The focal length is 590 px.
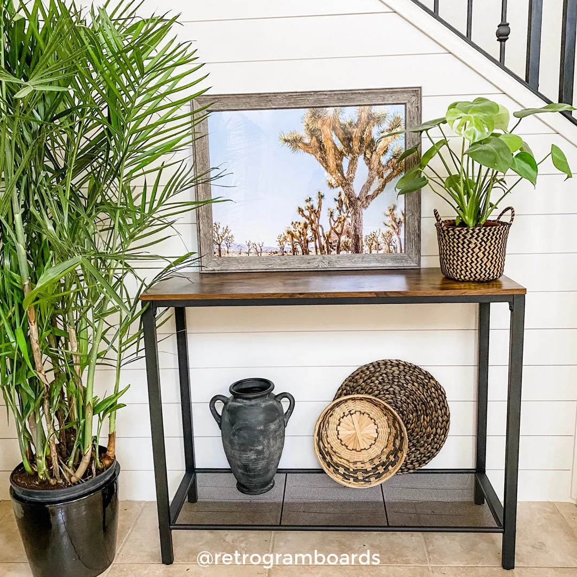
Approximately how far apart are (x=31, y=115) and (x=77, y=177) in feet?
1.78

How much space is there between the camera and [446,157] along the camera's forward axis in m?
1.89

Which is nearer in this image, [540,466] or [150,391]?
[150,391]

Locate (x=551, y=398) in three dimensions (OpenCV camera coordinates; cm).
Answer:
(89, 38, 201)

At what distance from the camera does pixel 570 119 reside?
1.82m

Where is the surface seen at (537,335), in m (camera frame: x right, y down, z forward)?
(0.83, 0.16, 1.97)

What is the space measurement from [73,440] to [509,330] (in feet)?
4.52

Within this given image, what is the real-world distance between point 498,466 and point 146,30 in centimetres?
177

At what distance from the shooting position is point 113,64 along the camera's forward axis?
1366 millimetres

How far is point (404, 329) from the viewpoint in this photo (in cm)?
201

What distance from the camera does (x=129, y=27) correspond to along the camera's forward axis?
4.95 feet

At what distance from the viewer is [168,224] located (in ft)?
5.26

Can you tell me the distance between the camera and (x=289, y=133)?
6.24 feet

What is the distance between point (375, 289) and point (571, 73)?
0.97 meters

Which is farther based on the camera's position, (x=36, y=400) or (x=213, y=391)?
(x=213, y=391)

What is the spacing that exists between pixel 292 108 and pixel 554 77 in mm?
1201

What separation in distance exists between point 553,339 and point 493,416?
330 mm

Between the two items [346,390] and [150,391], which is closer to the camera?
[150,391]

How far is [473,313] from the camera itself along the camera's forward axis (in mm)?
1986

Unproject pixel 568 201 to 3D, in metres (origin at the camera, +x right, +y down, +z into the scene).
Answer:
(0.89, -0.28, 1.87)

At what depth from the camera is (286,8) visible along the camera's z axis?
72.8 inches
